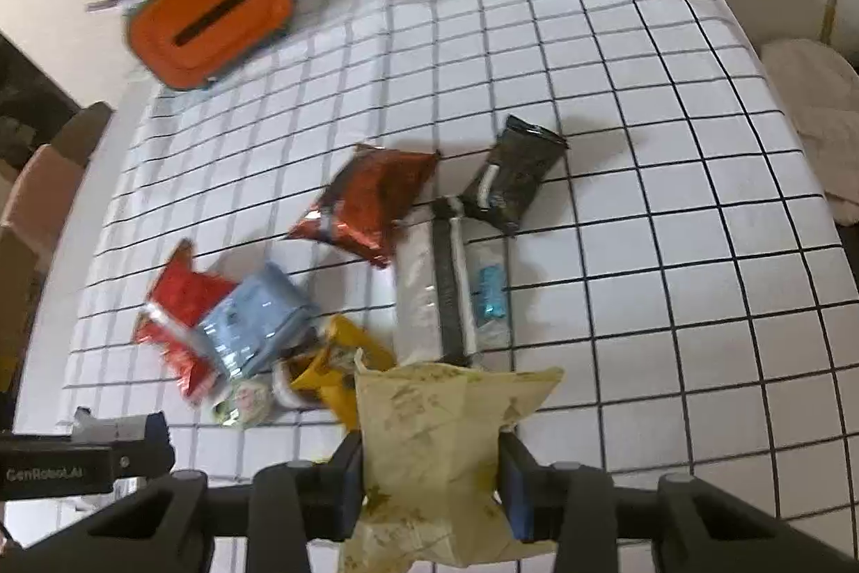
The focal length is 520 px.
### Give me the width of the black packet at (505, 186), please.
0.037 metres.

